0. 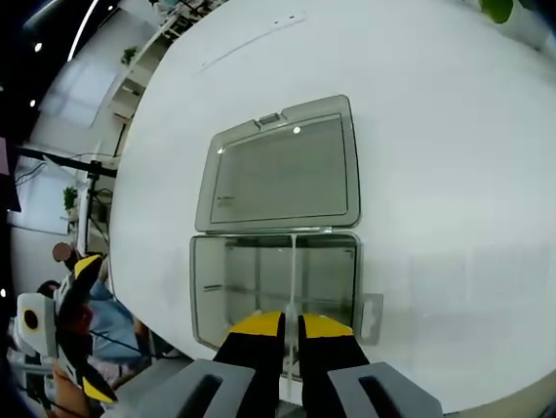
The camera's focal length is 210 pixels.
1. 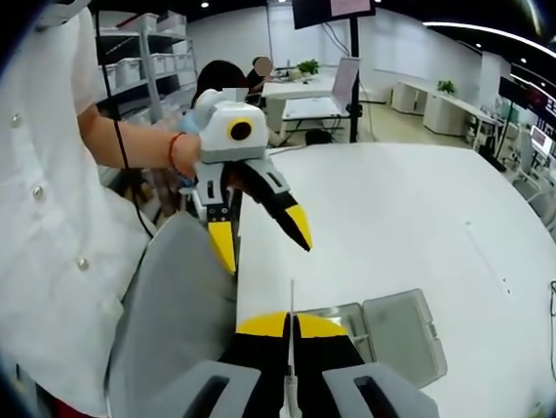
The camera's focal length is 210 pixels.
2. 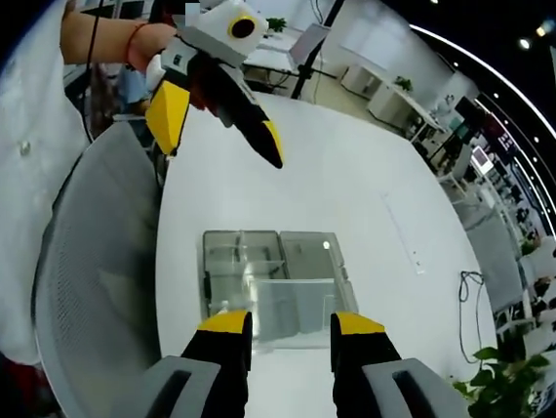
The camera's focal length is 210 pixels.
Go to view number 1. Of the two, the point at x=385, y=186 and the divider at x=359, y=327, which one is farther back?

point at x=385, y=186

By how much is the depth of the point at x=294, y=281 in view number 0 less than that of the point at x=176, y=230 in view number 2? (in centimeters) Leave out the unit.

13.5

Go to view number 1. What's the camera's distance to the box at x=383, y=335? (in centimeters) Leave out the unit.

22.7

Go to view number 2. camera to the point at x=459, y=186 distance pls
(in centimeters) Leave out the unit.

136.5

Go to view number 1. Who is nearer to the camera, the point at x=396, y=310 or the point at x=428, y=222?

point at x=396, y=310

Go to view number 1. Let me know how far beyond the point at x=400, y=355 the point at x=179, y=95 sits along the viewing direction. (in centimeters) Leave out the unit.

213.5

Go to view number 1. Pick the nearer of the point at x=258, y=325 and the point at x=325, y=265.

point at x=258, y=325

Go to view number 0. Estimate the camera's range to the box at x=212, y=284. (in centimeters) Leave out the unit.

20.9

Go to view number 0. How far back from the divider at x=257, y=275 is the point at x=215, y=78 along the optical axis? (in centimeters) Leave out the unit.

12.6

